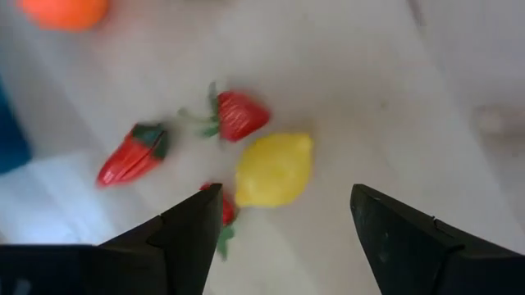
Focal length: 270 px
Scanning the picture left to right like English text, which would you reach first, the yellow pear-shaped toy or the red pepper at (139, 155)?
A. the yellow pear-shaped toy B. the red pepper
B. the red pepper

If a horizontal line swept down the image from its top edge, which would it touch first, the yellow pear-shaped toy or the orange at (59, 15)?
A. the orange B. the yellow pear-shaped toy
A. the orange

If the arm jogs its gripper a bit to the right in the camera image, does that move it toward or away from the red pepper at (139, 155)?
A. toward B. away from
B. away from

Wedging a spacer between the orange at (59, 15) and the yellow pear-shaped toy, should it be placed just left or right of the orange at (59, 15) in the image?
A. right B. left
A. right

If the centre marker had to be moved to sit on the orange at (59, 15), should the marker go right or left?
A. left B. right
A. left

